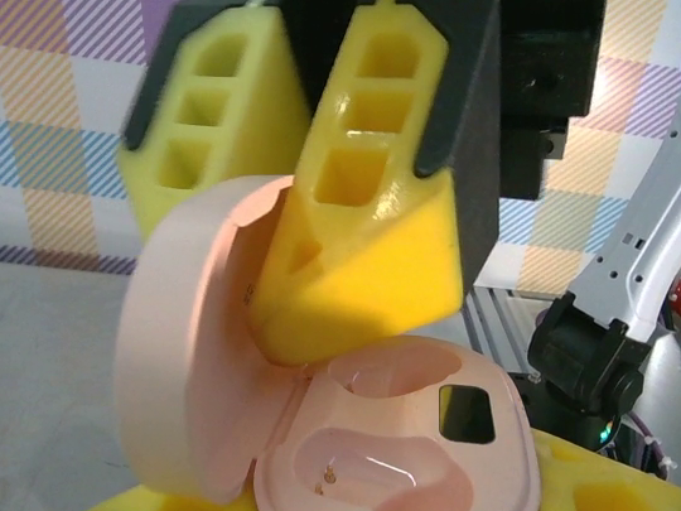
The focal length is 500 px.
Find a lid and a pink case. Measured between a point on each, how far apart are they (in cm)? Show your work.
Lid: at (199, 398), depth: about 5.8 cm
Pink case: at (366, 492), depth: about 6.6 cm
Gap in the image plane: about 2.4 cm
Depth gap = 6.6 - 5.8 = 0.8 cm
Distance = sqrt(gap in the image plane^2 + depth gap^2) = sqrt(2.4^2 + 0.8^2) = 2.5 cm
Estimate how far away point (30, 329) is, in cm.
51.5
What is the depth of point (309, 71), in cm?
10.5
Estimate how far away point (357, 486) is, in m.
0.067
